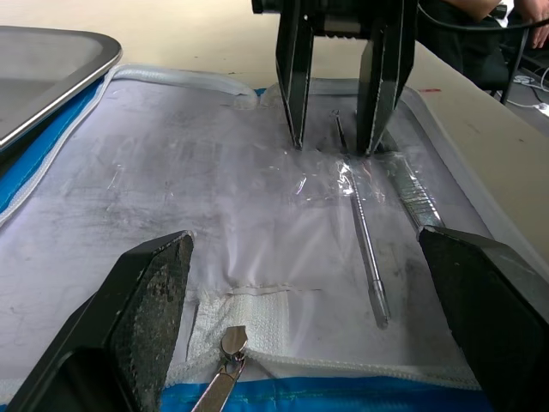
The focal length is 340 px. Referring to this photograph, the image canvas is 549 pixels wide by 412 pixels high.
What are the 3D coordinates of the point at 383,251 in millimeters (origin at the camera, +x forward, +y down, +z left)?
(103, 13, -33)

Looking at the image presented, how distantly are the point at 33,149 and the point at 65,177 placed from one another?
0.086 ft

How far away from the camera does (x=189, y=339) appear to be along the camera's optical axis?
8.5 centimetres

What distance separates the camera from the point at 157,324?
0.235 ft

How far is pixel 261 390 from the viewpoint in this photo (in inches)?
3.04

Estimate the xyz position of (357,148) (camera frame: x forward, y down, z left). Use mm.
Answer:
(138, -24, -34)

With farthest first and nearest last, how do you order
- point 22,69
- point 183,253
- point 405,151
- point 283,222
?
1. point 22,69
2. point 405,151
3. point 283,222
4. point 183,253

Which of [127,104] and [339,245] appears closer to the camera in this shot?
[339,245]

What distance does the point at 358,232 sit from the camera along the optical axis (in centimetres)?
10.8

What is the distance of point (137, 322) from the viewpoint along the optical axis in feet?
0.21

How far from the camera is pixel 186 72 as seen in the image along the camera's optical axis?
0.606 feet

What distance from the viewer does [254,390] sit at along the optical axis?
0.08 m

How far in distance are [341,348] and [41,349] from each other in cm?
7.0

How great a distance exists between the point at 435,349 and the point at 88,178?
0.12 meters

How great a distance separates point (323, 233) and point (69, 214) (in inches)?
3.23

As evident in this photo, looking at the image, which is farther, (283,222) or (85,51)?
(85,51)

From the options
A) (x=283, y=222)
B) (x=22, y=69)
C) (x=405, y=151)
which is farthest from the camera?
(x=22, y=69)

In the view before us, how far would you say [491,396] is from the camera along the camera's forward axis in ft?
0.22

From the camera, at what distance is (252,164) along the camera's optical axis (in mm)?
131

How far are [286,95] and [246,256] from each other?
0.07 m

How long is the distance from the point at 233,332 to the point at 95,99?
0.451 feet

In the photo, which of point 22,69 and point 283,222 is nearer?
point 283,222

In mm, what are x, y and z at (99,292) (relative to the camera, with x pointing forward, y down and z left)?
(64, 16, 33)
